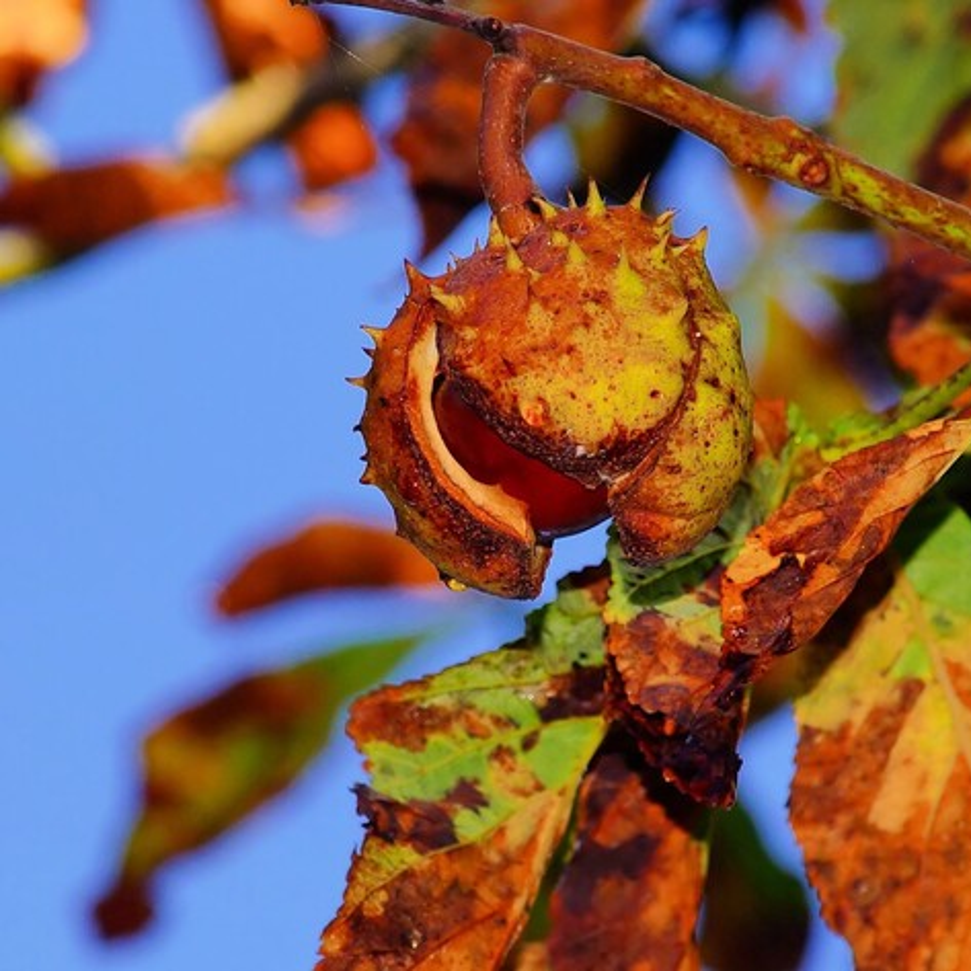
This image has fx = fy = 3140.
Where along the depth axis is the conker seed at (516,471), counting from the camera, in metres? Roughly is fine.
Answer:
Close to 0.42 metres.
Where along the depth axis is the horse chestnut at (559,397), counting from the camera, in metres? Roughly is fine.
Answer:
Close to 0.40 metres.
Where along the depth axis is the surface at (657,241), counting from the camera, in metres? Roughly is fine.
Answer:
Close to 0.40 metres.
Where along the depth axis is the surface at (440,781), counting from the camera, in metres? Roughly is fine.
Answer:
Close to 0.46 metres.
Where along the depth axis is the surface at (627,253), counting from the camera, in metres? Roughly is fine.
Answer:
Close to 0.40 metres.
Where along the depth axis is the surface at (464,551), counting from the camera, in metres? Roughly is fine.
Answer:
Close to 0.42 metres.
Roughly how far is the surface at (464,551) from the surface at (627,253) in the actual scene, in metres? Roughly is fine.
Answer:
Somewhere around 0.05 metres.
